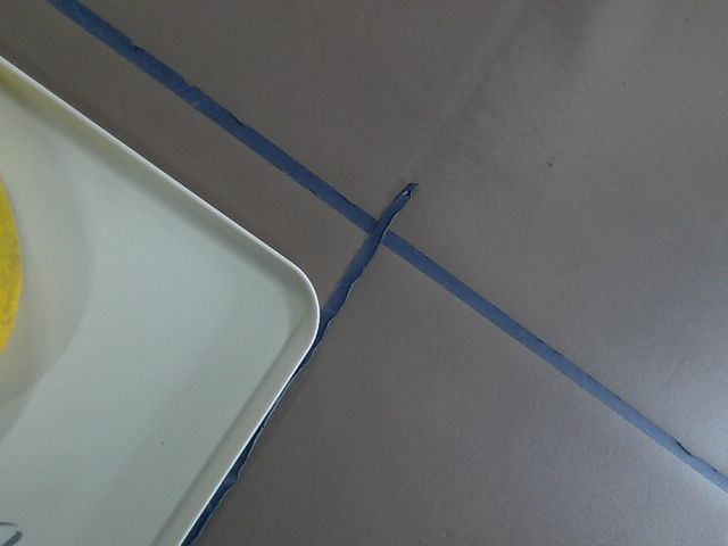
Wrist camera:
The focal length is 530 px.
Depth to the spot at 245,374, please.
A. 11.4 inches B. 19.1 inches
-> A. 11.4 inches
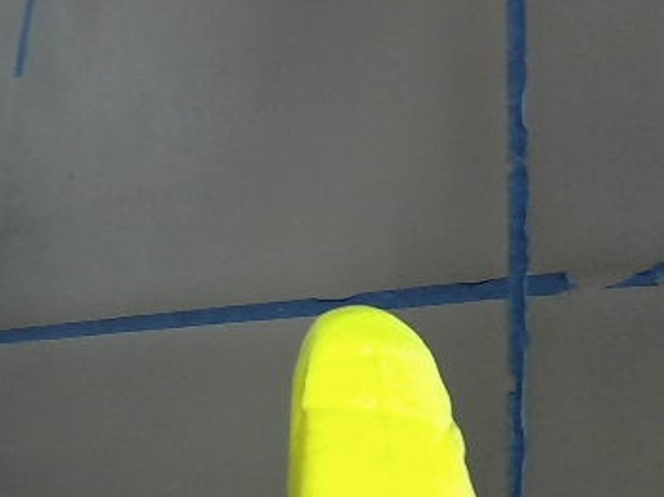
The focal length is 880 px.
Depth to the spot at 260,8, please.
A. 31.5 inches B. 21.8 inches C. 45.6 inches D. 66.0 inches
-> B. 21.8 inches
